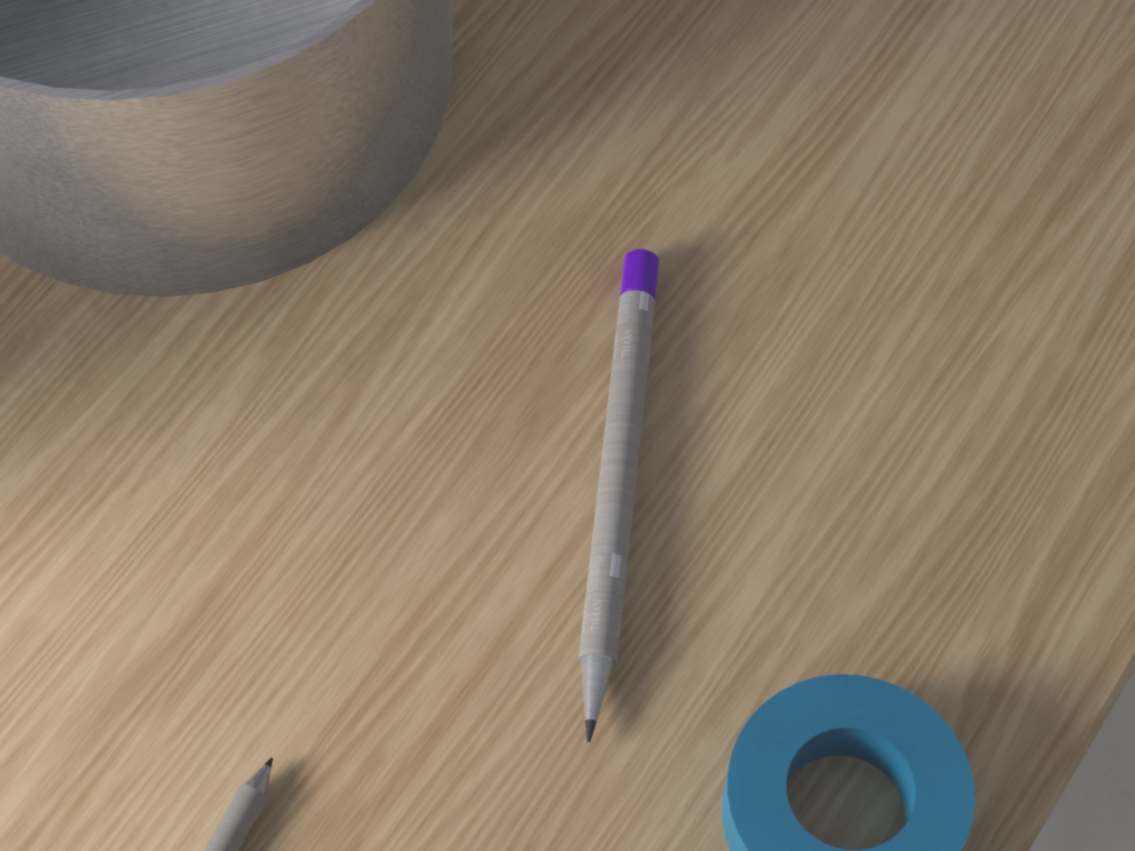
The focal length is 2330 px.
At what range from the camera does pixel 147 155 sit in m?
0.60

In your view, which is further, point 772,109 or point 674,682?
point 772,109

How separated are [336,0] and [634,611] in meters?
0.22

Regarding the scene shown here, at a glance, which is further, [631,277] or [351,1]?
[351,1]

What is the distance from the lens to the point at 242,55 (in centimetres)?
70.5

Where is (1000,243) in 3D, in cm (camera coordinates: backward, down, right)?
(-67.9, -5.3, 12.6)

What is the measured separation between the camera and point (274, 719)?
0.60 m

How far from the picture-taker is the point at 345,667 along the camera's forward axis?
0.61m

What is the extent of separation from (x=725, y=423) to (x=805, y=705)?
0.10 m

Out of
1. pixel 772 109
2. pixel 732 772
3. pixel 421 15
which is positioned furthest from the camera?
pixel 772 109

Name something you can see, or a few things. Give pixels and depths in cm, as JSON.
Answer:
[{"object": "pen", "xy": [617, 480], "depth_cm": 62.8}]

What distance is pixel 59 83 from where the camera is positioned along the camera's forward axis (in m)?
0.70

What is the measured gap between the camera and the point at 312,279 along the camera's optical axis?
0.67 metres

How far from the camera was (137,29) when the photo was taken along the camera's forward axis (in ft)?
2.33

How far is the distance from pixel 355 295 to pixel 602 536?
108 mm

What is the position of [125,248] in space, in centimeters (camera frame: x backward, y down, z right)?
(-64.5, -4.9, -12.2)

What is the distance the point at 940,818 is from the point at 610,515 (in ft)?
0.39

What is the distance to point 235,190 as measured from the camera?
62.7cm
